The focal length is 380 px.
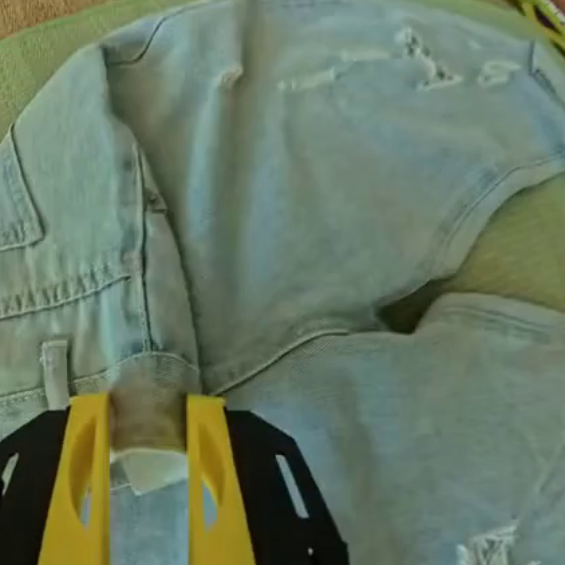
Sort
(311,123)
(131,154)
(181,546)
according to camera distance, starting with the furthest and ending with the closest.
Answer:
1. (311,123)
2. (131,154)
3. (181,546)

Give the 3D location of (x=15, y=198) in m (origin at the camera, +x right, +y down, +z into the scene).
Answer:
(-0.154, -0.063, 0.195)

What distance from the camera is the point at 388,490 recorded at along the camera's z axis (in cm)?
18.7

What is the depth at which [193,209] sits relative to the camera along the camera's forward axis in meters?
0.22

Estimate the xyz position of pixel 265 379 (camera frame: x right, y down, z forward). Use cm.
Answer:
(-0.8, 4.8, 18.9)

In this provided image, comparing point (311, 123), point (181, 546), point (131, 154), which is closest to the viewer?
point (181, 546)

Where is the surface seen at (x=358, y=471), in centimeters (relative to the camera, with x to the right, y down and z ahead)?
(4.5, 9.4, 18.5)

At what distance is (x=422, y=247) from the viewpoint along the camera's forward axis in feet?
0.81

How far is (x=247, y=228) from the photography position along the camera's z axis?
0.22 metres

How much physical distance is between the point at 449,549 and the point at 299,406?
0.13m

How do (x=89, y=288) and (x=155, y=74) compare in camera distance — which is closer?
(x=89, y=288)

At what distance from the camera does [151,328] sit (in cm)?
17.5

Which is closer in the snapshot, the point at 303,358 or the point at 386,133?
the point at 303,358

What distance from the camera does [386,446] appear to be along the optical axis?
0.637 feet

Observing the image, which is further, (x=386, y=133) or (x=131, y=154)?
(x=386, y=133)

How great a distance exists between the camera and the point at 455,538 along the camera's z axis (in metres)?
0.18

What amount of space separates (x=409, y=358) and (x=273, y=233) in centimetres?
10.2

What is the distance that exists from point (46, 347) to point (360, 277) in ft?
0.58

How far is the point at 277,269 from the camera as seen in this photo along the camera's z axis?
21.7cm

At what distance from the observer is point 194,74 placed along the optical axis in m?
0.25

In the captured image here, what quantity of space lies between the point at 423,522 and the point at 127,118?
0.999ft

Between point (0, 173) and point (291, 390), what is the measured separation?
0.734ft

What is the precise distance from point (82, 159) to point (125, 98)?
0.210ft
